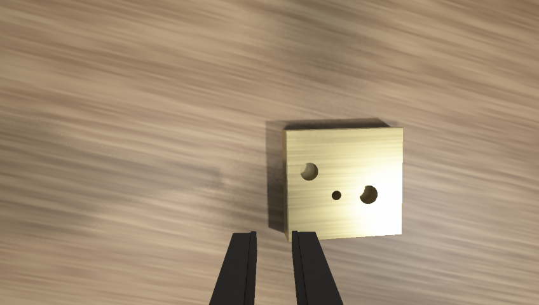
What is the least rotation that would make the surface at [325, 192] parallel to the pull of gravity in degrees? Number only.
90

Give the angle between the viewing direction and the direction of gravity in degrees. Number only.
8

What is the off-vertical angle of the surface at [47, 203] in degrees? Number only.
90

